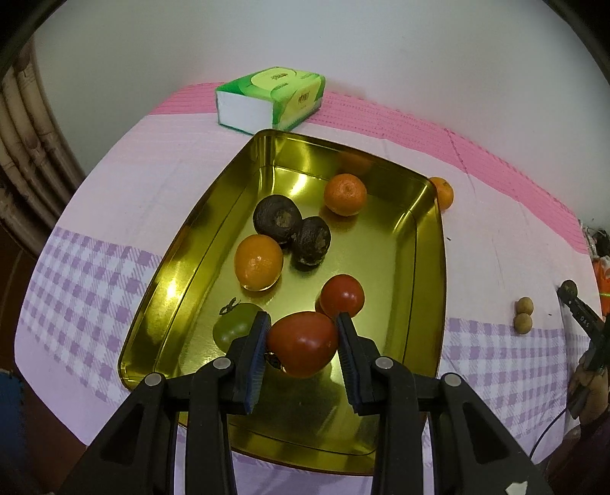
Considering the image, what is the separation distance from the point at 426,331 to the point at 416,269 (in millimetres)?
69

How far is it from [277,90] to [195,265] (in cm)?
21.5

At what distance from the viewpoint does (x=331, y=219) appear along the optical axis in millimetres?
214

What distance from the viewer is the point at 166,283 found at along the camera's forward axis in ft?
0.431

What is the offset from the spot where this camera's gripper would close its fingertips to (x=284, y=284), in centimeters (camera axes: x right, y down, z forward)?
(-1.5, -1.5, 4.9)

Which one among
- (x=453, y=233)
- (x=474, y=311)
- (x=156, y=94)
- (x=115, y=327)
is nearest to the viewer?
(x=115, y=327)

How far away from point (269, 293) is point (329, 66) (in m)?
0.415

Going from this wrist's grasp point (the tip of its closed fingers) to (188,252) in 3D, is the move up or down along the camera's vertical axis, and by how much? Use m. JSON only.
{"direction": "up", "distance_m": 0.040}

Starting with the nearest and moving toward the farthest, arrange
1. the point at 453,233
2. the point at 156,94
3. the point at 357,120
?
the point at 453,233
the point at 357,120
the point at 156,94

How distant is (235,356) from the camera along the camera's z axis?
3.22 inches

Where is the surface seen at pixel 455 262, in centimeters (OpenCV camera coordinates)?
(15.9, 0.3, 21.0)

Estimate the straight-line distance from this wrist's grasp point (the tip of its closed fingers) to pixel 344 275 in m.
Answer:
0.049

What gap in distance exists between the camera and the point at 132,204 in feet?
0.661

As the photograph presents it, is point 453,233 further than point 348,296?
Yes

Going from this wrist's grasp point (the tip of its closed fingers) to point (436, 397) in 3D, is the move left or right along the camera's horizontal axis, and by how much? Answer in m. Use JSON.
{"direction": "right", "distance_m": 0.045}

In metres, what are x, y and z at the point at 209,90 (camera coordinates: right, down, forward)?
(-0.182, -0.327, 0.343)

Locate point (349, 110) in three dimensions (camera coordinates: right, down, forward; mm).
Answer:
(77, -252, 335)

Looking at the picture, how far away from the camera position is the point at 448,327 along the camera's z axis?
0.175m

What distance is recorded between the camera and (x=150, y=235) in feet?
0.611

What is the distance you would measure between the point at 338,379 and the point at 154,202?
23.7 cm

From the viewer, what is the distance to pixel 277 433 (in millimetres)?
127

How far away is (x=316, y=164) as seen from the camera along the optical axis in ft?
0.722

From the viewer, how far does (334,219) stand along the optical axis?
214mm

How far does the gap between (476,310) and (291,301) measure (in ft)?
0.601

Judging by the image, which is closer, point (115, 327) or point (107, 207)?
point (115, 327)

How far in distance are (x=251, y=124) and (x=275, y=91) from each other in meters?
0.054

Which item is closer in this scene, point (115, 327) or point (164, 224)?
point (115, 327)
